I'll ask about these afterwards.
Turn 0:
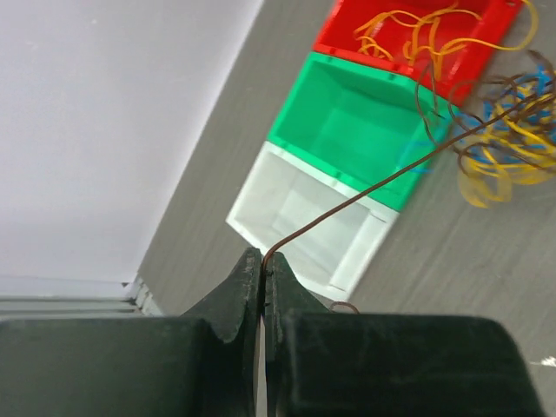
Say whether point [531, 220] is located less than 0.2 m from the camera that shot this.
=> no
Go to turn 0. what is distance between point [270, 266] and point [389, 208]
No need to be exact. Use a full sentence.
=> From point [270, 266] to point [389, 208] it is 0.31 m.
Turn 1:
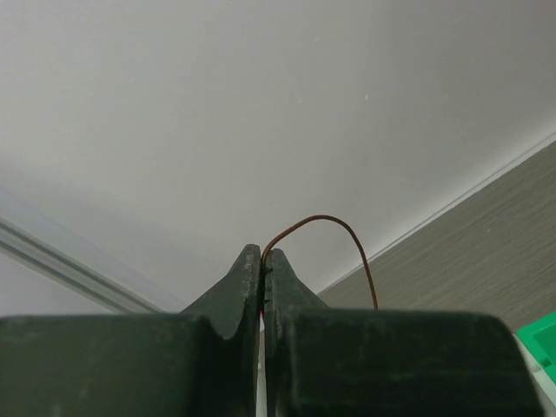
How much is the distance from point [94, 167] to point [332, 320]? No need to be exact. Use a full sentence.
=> From point [94, 167] to point [332, 320] it is 0.53 m.
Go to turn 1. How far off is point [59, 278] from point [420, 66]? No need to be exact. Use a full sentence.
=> Point [420, 66] and point [59, 278] are 0.58 m apart.
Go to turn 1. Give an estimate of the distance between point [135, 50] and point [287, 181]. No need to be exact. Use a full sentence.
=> From point [135, 50] to point [287, 181] it is 0.26 m.
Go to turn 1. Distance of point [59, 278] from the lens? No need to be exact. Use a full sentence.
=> The camera sees point [59, 278] at a depth of 0.54 m.
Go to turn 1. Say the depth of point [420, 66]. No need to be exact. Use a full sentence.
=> Measured from the camera, point [420, 66] is 0.48 m away.
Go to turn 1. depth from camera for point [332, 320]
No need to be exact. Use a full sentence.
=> The camera's distance to point [332, 320] comes out to 0.03 m.
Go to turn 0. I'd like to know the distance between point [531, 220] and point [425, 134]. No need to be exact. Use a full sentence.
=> distance from point [531, 220] to point [425, 134] is roughly 0.13 m
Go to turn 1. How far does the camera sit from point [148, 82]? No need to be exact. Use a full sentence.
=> The distance from the camera to point [148, 82] is 0.45 m.
